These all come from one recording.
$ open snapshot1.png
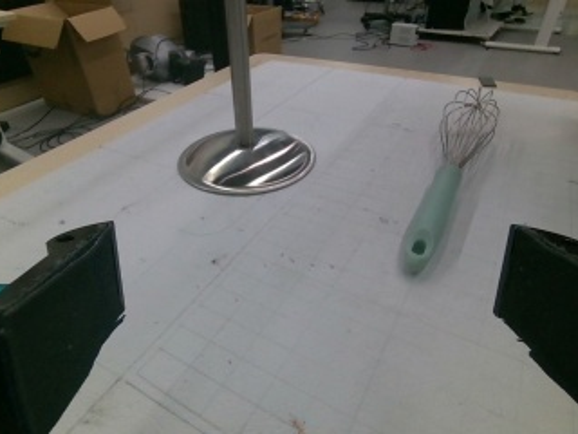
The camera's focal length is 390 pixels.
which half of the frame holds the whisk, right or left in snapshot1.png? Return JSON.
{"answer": "right"}
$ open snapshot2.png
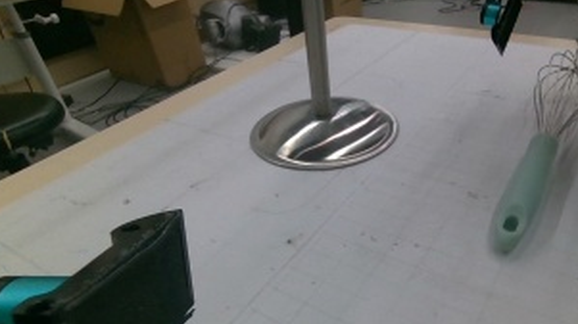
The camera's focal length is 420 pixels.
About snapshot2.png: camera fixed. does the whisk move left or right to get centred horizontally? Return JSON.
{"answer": "left"}
